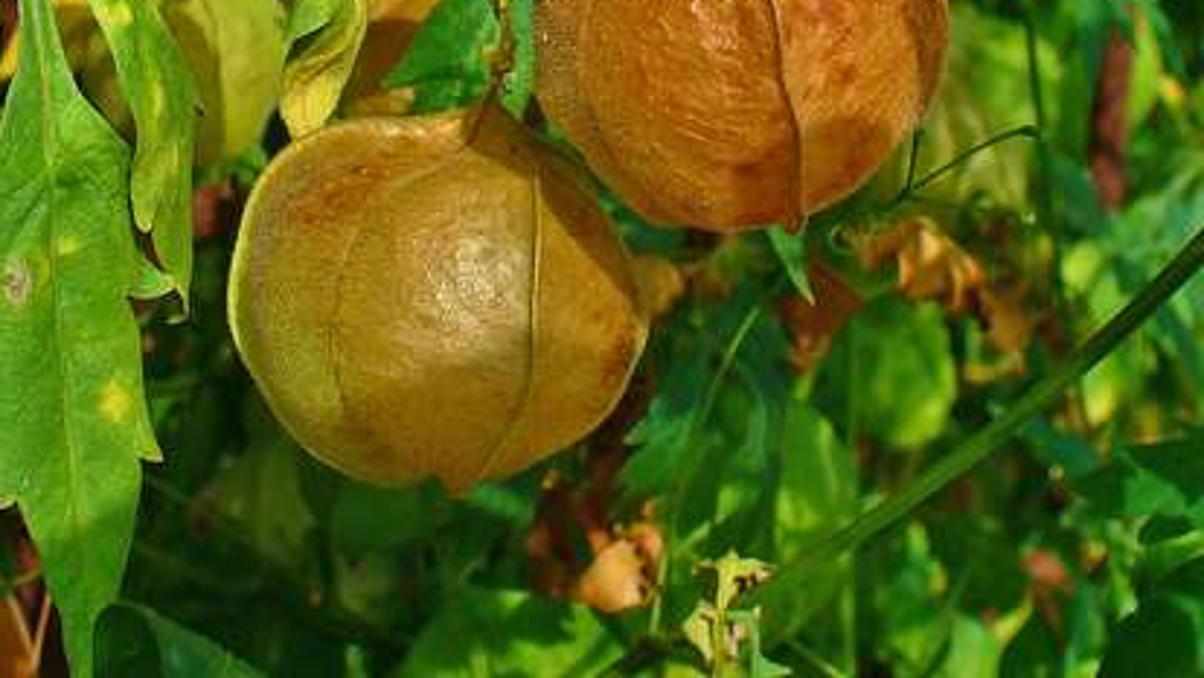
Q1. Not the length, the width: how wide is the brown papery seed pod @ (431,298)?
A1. 3.0 centimeters.

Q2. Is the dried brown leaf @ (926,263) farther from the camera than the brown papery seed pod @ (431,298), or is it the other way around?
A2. The dried brown leaf.

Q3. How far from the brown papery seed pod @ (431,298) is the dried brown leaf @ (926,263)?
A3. 11.3 centimeters.

